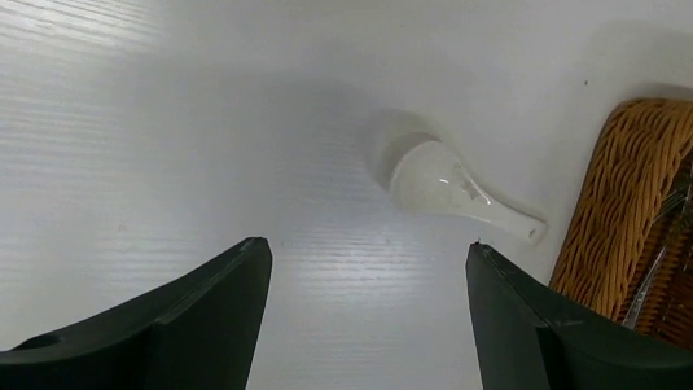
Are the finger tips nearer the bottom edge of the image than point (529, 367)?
no
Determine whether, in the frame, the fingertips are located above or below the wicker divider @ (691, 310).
above
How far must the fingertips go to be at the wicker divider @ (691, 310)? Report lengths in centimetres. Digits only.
33.8
